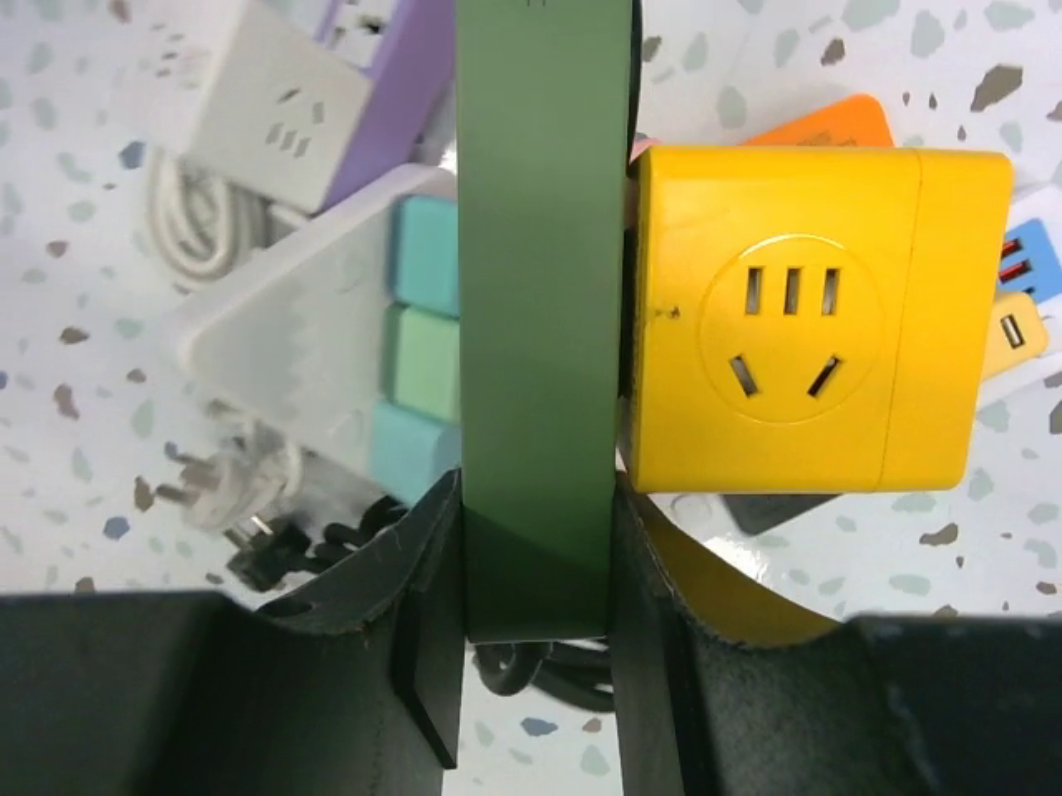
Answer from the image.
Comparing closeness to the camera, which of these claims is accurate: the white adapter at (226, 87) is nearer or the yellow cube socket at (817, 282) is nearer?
the yellow cube socket is nearer

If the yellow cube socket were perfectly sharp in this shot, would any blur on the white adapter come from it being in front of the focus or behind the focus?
behind the focus

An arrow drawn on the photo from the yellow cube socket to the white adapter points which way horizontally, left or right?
left

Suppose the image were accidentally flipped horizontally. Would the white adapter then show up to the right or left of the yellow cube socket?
right

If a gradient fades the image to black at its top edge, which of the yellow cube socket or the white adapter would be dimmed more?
the white adapter

